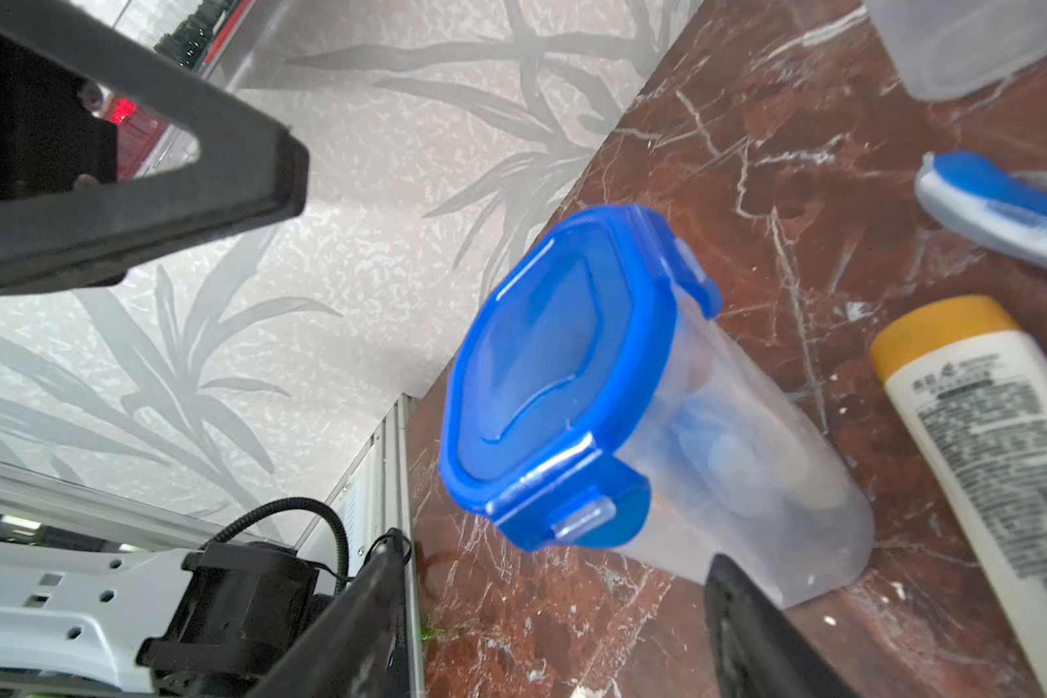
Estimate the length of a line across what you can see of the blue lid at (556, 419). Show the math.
Real size ≈ 8.2 cm
Edges: (513, 542), (633, 206)
Size in the image = √((633 - 513)² + (542 - 206)²) = 357 px
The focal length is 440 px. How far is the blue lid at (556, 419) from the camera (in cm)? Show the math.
Depth = focal length · real size / size in the image = 440 · 8.2 / 357 = 10.1 cm
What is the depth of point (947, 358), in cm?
15.4
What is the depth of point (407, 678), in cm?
32.2
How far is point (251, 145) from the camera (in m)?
0.09
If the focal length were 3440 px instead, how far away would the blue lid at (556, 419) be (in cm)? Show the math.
Depth = focal length · real size / size in the image = 3440 · 8.2 / 357 = 79.0 cm
